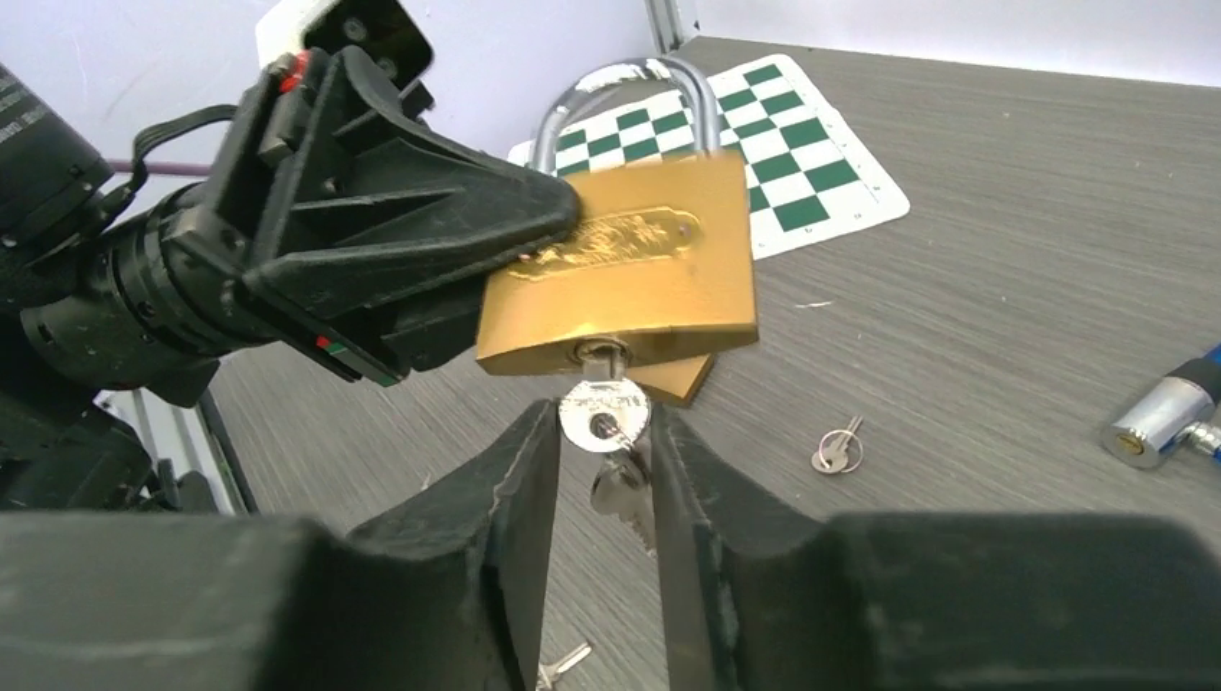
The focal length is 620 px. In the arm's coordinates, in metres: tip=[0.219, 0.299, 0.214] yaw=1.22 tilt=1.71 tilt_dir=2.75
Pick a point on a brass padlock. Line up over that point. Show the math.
Brass padlock: at (642, 284)
Spot straight below the gripper: (601, 417)
Error right in the image ≈ 0.018 m
Error up in the image ≈ 0.013 m
Image right, in the arm's axes = (cos(yaw), sin(yaw)) = (cos(1.22), sin(1.22)) = (0.344, 0.939)
Image up, in the arm's axes = (-sin(yaw), cos(yaw)) = (-0.939, 0.344)
Move = error right × image right + error up × image up = 0.018 × (0.344, 0.939) + 0.013 × (-0.939, 0.344) = (-0.006, 0.021) m
Goal = tip + move = (0.219, 0.299) + (-0.006, 0.021) = (0.213, 0.320) m
Length of the move = √((-0.006)² + 0.021²) = 0.022 m
Lined up already (within 0.02 m)? 0.022 ≥ 0.02, so no
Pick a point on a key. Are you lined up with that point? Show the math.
Key: at (566, 661)
Spot straight below the gripper: (601, 417)
Error right in the image ≈ -0.086 m
Error up in the image ≈ 0.025 m (measured parallel to the ground, though from here the point appears below the landing spot)
Image right, in the arm's axes = (cos(yaw), sin(yaw)) = (cos(1.22), sin(1.22)) = (0.344, 0.939)
Image up, in the arm's axes = (-sin(yaw), cos(yaw)) = (-0.939, 0.344)
Move = error right × image right + error up × image up = -0.086 × (0.344, 0.939) + 0.025 × (-0.939, 0.344) = (-0.053, -0.072) m
Goal = tip + move = (0.219, 0.299) + (-0.053, -0.072) = (0.166, 0.227) m
Length of the move = √((-0.053)² + (-0.072)²) = 0.089 m
Lined up (within 0.02 m)? 0.089 ≥ 0.02, so no
